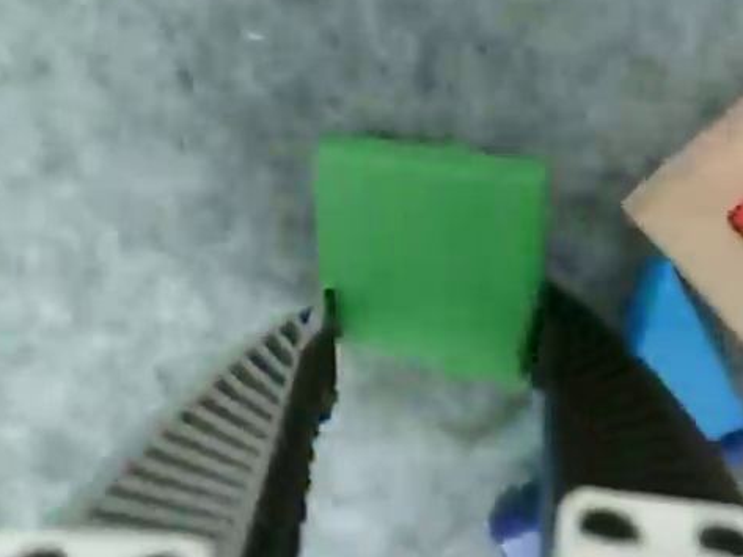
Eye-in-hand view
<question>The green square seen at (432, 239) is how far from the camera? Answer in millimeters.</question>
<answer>106 millimeters</answer>
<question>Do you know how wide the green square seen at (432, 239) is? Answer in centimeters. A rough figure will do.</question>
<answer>4 centimeters</answer>
